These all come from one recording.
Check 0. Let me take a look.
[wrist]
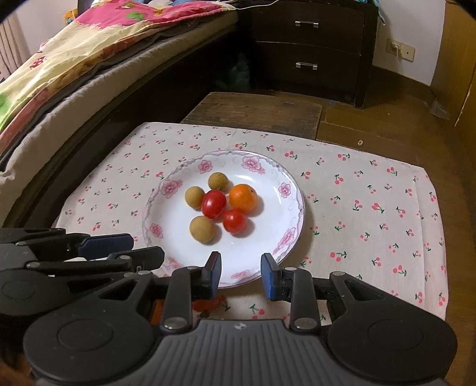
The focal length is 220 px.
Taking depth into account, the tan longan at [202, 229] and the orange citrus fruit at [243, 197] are 0.058 m apart.
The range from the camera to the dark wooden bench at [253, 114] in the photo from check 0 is 0.430 m.
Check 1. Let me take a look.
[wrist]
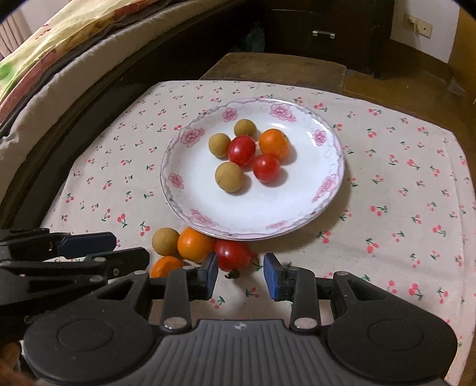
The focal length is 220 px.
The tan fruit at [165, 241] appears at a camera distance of 0.196 m.
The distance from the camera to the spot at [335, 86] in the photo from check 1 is 0.326 m.
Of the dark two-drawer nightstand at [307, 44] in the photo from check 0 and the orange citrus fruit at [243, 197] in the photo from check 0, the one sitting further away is the dark two-drawer nightstand.
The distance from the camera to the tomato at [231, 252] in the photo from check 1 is 0.179 m.
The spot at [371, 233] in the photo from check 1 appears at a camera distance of 0.188 m.
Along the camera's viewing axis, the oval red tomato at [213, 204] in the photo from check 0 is 0.261 m out.
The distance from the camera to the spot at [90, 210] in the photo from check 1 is 0.257 m.
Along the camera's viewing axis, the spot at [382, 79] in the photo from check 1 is 0.734 m out.
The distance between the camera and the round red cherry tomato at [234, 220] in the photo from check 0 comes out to 0.243 m.
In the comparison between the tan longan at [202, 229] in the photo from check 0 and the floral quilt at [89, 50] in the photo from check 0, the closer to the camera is the tan longan.
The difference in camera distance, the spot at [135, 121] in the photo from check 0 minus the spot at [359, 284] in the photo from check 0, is 0.374 m.
